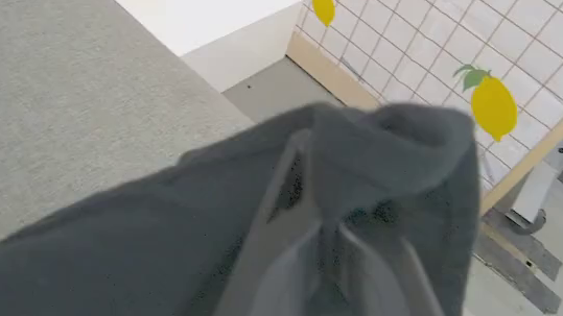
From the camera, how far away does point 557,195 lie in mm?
987

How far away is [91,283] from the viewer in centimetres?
12.7

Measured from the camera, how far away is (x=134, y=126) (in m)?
0.377

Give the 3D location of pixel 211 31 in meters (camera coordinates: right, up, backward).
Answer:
(-0.112, 0.200, -0.800)

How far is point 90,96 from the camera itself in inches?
15.03

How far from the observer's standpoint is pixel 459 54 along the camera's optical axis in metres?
0.768

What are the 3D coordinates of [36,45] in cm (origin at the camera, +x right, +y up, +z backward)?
(-19.0, 8.8, -39.7)

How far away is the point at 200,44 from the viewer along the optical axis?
77.5 cm

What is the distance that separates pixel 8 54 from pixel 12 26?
0.111 feet

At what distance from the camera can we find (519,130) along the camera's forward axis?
76.6cm

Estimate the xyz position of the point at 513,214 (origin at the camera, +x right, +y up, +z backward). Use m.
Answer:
(0.382, -0.093, -0.850)

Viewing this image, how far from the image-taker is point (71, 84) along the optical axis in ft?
1.256

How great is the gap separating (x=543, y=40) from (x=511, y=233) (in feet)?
1.242

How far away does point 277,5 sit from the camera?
34.88 inches

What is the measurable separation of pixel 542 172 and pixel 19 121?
0.846 meters
